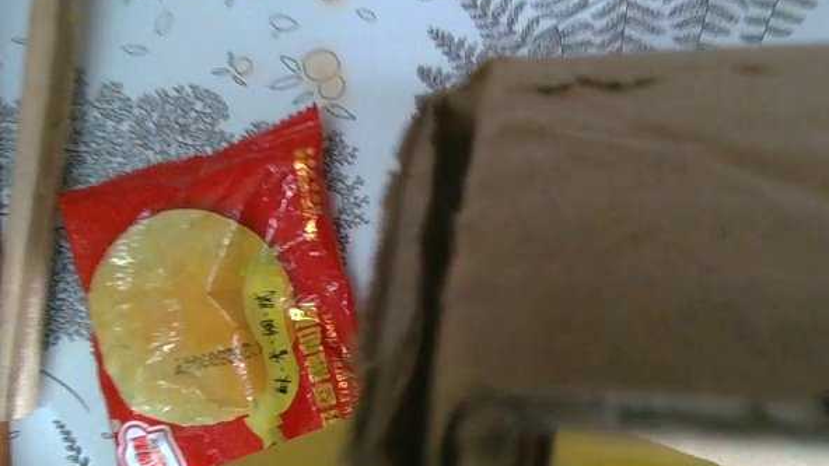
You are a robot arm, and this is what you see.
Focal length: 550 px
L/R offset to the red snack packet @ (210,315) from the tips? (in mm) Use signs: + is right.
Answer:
-69
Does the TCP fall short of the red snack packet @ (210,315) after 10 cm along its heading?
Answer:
no
